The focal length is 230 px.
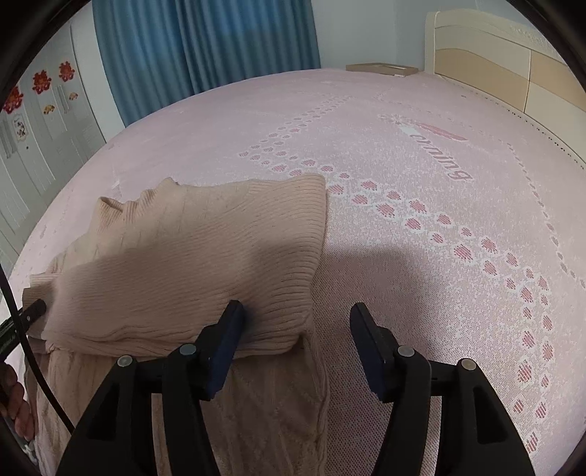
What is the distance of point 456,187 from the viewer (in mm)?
186

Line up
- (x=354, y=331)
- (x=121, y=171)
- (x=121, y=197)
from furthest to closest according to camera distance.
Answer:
(x=121, y=171), (x=121, y=197), (x=354, y=331)

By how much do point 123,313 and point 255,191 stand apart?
154mm

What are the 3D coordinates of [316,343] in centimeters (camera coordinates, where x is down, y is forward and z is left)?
(4.9, 11.2, -1.0)

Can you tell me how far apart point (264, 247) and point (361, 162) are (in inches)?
5.92

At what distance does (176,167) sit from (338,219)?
0.264m

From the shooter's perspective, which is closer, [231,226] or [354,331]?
[354,331]

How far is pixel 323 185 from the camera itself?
190mm

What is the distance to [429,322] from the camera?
0.363ft

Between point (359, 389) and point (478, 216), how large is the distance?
0.586 feet

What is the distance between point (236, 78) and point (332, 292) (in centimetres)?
205.2

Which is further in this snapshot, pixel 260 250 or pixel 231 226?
pixel 231 226

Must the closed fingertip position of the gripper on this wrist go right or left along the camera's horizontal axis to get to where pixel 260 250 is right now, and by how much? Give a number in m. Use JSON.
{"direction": "left", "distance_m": 0.026}

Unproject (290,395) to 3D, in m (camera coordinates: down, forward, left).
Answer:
(0.073, 0.096, 0.004)

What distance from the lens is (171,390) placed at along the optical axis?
2.03 inches

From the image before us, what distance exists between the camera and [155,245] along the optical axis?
0.567ft

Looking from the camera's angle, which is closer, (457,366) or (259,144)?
(457,366)

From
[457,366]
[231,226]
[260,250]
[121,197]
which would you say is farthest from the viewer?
[121,197]

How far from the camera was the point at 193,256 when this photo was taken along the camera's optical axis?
0.158 m

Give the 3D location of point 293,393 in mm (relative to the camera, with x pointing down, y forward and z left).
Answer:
(72, 96, 2)

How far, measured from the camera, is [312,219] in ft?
0.538

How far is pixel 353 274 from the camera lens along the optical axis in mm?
140

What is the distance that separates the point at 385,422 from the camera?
8.1 cm

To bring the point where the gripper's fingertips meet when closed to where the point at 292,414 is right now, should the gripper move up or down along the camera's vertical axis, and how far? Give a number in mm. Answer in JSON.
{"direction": "down", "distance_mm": 44}

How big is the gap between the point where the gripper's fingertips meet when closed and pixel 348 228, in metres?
0.074

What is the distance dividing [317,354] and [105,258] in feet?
0.736

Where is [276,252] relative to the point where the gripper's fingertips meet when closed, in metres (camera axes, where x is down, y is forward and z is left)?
(-0.035, 0.018, 0.015)
